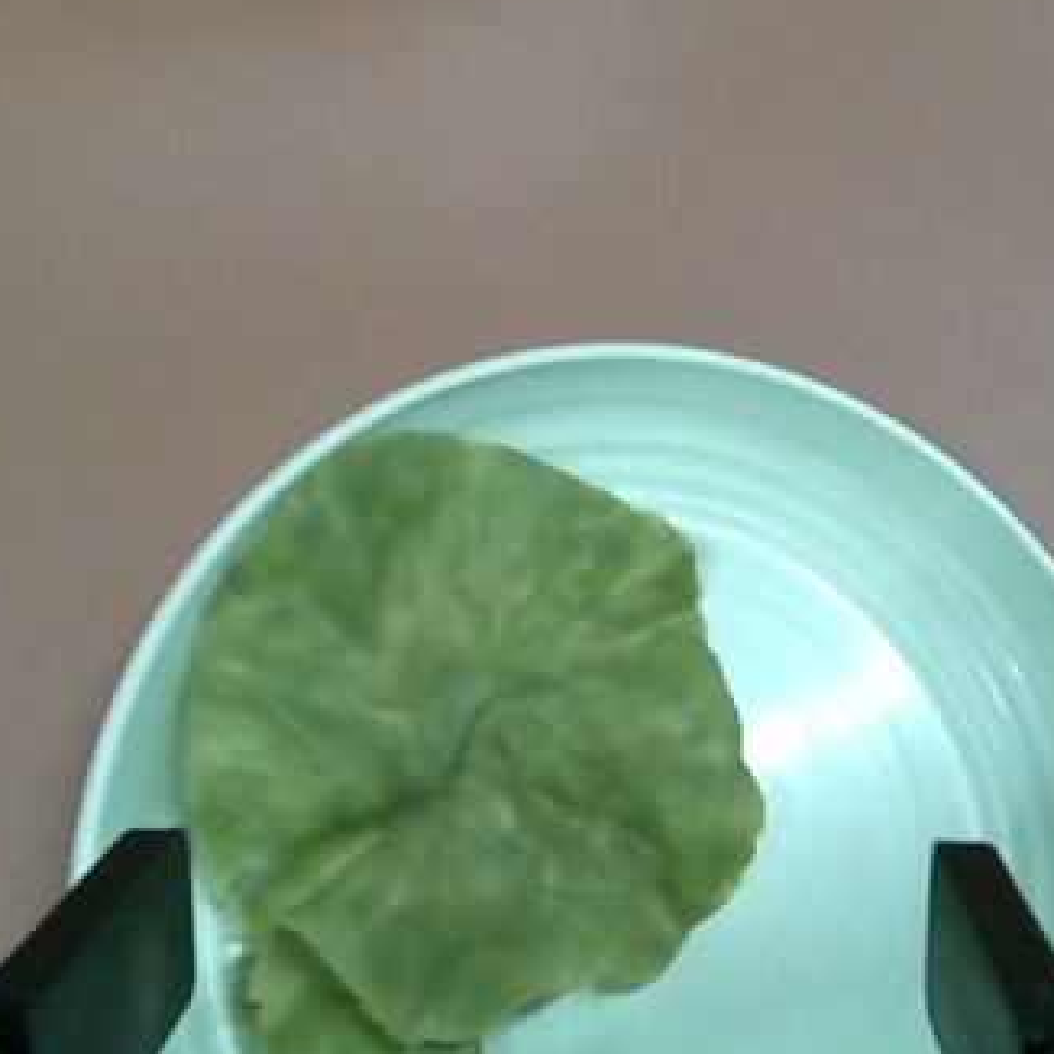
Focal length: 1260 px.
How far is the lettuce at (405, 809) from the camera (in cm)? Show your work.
Physical span: about 11.9 cm
Edges: (233, 1005), (662, 517)
Span in the image = sqrt((662 - 233)^2 + (1005 - 517)^2) = 650 px
Distance from the camera = focal length * physical span / span in the image = 1260 * 11.9 / 650 = 23.1 cm
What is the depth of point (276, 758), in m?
0.223
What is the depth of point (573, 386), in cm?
25.7
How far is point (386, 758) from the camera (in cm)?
23.1
